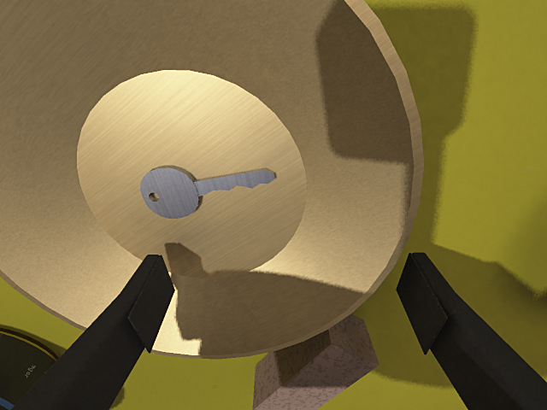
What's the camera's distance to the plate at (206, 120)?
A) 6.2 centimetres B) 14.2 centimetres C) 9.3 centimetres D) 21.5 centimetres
C)
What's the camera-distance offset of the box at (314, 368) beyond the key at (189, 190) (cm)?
2.4 centimetres
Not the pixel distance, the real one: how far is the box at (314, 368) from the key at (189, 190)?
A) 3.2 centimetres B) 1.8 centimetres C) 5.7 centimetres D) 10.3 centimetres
D)
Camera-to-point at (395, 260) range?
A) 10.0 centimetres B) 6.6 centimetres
A)
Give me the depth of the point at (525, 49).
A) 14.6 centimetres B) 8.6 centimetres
B)
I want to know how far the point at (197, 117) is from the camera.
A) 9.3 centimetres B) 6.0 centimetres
A)
